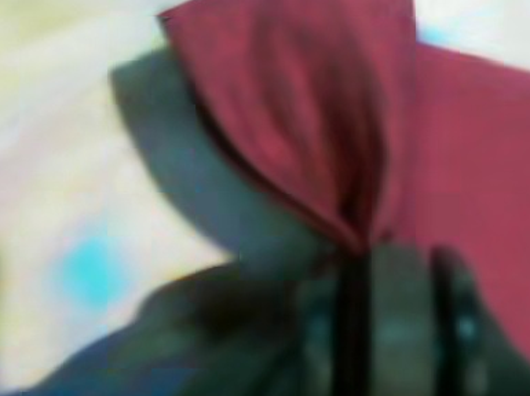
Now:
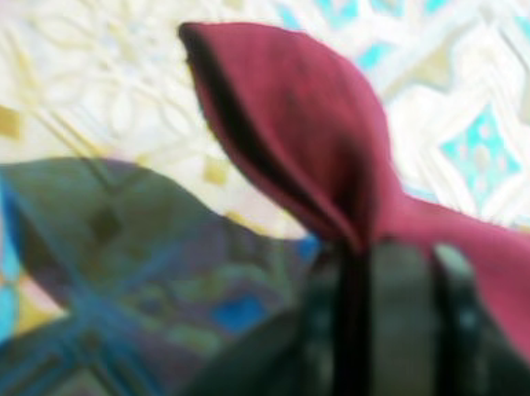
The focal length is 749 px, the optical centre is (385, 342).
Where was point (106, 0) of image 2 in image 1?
out of view
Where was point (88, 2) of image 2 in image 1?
out of view
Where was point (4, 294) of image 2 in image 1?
out of view
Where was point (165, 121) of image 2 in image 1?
out of view
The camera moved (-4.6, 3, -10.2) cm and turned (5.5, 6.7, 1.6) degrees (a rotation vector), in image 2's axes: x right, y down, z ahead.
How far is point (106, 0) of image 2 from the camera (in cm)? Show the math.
In image 1: out of view, so can't triangulate
Depth by eye ≈ 19.2 cm
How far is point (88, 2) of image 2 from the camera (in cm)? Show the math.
In image 1: out of view, so can't triangulate
Depth by eye ≈ 19.0 cm
